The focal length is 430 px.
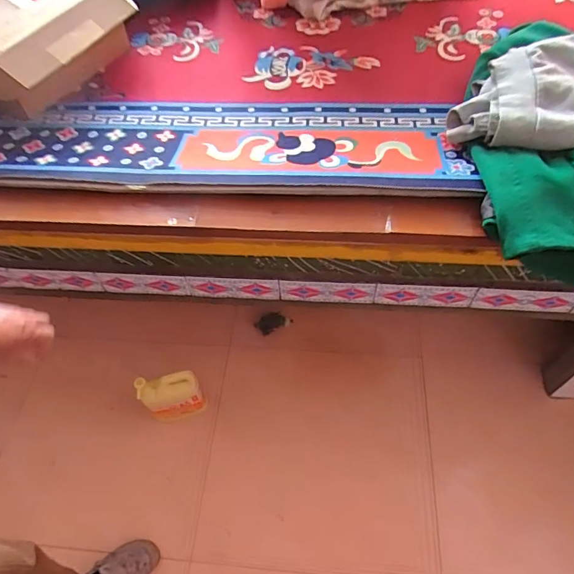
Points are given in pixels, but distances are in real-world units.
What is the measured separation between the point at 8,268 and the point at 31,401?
1.837 ft

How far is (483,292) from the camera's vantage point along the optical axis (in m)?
0.86

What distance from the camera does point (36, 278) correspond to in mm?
950

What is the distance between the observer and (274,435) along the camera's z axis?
1.22 metres

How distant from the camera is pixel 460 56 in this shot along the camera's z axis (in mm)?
1068

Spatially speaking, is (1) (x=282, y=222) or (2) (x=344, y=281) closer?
(1) (x=282, y=222)

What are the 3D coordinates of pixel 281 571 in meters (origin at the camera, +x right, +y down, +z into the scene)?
(-0.013, 0.674, 0.967)

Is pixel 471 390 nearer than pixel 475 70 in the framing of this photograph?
No

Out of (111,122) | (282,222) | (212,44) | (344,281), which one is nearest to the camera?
(282,222)

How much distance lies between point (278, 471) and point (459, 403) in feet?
1.93

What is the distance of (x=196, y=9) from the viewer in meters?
1.22

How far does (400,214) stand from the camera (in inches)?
29.45

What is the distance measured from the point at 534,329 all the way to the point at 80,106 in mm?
1321

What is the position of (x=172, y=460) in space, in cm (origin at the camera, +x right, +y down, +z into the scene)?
(-32.7, 49.9, 118.9)

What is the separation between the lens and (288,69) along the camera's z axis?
1.04 meters

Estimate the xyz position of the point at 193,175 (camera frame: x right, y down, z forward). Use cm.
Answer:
(-17.6, -20.4, 82.2)

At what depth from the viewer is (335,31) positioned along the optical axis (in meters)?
1.17

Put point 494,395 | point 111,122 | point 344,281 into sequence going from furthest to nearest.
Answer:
point 494,395
point 111,122
point 344,281

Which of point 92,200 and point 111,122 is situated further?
point 111,122

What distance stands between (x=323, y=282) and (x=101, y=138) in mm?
559

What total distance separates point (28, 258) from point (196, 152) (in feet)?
1.41

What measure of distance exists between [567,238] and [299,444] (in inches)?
33.57

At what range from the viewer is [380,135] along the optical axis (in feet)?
2.94
